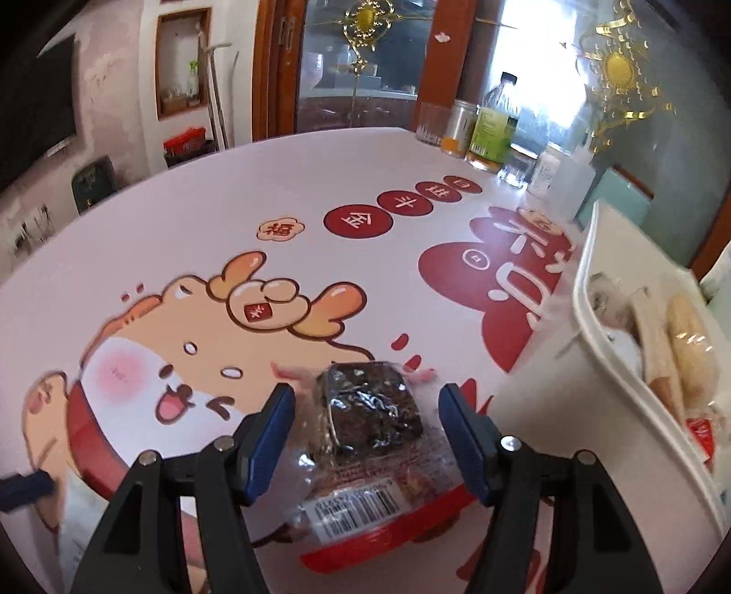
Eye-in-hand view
Q: Quick one: depth of the dark cake near [370, 407]? I need it in m. Reply in plain English.
A: I'd say 0.107 metres.
Q: Is the spot at [415, 495] at a shallower depth than the spot at [156, 224]? True or false?
A: True.
Q: Please report the distance between the lens and the spot at [495, 367]. I need it in m. Reply in plain English.
A: The depth is 0.147 metres.
Q: How far off is the spot at [236, 459] from whoever took this picture? I need it in m. Reply in plain English.
A: I'd estimate 0.069 metres.
